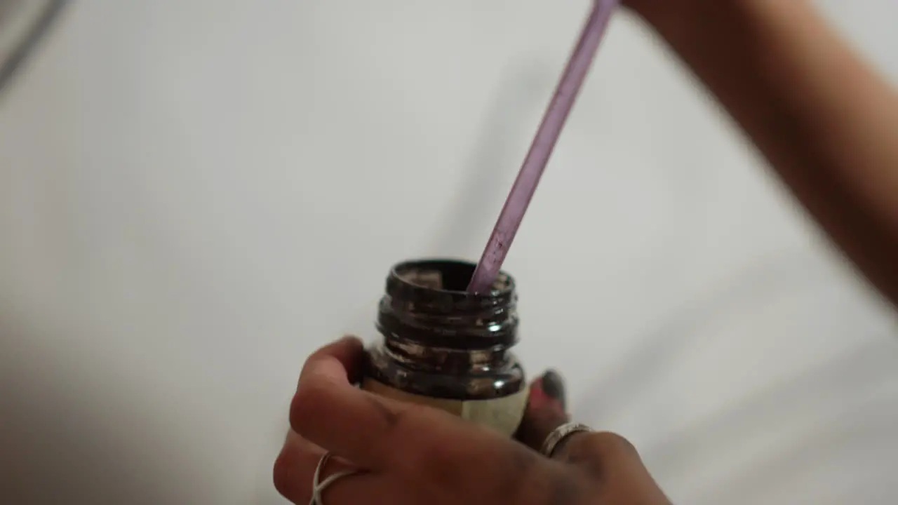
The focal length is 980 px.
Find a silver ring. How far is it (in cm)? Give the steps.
Position in the image: (561, 437)
Endpoints: (539, 450), (584, 424)
Span in pixels = sqrt((584 - 539)^2 + (450 - 424)^2) = 52 px
Real span: about 1.4 cm
Depth = focal length * real span / span in pixels = 980 * 1.4 / 52 = 26.4 cm
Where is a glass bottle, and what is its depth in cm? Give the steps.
Position in the image: (448, 344)
Endpoints: (391, 271), (516, 427)
Span in pixels = sqrt((516 - 391)^2 + (427 - 271)^2) = 200 px
Real span: about 5.3 cm
Depth = focal length * real span / span in pixels = 980 * 5.3 / 200 = 26.0 cm
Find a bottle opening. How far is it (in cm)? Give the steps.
Position in the image: (448, 278)
Endpoints: (393, 269), (513, 287)
Span in pixels = sqrt((513 - 393)^2 + (287 - 269)^2) = 121 px
Real span: about 3.5 cm
Depth = focal length * real span / span in pixels = 980 * 3.5 / 121 = 28.3 cm
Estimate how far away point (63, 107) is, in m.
0.311
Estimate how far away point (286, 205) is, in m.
0.337
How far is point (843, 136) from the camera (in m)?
0.281
